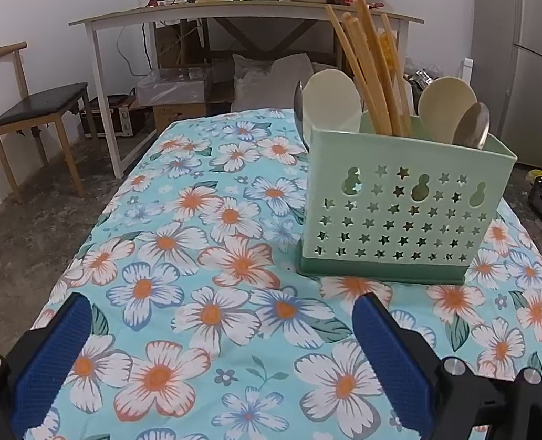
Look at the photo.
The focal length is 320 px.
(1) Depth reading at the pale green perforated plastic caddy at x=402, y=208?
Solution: The camera is separated from the pale green perforated plastic caddy at x=402, y=208 by 244 mm.
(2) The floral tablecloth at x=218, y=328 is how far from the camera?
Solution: The image puts the floral tablecloth at x=218, y=328 at a depth of 232 mm.
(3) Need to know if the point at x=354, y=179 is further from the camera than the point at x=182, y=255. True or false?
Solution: False.
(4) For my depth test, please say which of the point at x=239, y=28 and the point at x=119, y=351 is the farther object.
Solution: Of the pair the point at x=239, y=28 and the point at x=119, y=351, the one farther out is the point at x=239, y=28.
